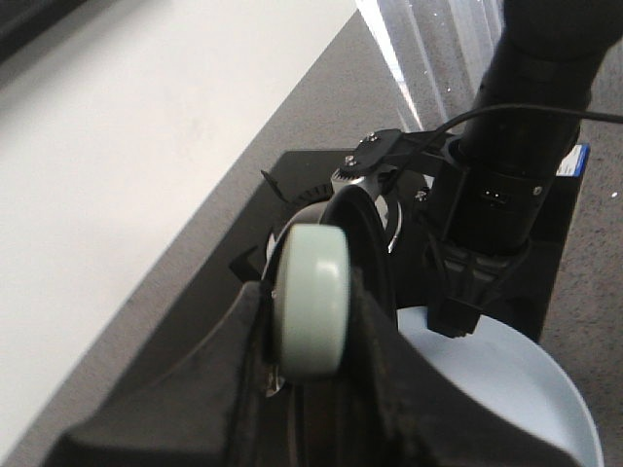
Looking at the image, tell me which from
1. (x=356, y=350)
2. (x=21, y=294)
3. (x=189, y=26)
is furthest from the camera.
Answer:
(x=189, y=26)

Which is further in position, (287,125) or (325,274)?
(287,125)

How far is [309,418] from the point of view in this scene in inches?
5.65

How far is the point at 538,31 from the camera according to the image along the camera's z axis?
22.3 centimetres

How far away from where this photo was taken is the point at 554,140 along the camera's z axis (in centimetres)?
25.0

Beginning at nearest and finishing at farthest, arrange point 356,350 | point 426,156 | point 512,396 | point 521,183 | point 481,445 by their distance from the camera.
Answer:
1. point 481,445
2. point 356,350
3. point 521,183
4. point 426,156
5. point 512,396

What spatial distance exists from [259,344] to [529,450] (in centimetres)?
5.5

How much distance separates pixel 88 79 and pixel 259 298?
1.876 ft

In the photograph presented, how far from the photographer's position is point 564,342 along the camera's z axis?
0.363 meters

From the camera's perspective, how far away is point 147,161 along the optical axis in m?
0.659

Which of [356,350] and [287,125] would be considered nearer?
[356,350]

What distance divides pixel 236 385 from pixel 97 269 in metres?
0.605

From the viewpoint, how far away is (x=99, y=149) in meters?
0.605

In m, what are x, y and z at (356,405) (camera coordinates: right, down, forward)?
(0.008, 0.037, 0.092)

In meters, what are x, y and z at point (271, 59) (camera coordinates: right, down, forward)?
(-0.071, -0.263, 0.828)

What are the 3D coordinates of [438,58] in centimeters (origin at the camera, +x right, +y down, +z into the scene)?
(19.9, -24.2, 75.7)

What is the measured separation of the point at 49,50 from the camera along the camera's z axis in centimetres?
55.1

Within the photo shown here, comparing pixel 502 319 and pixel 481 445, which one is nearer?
pixel 481 445

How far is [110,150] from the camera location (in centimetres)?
61.7

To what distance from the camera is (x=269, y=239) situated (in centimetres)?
59.1

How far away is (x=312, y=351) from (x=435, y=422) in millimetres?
41

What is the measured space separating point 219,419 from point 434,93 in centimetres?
68.6

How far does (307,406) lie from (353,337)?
0.159 feet
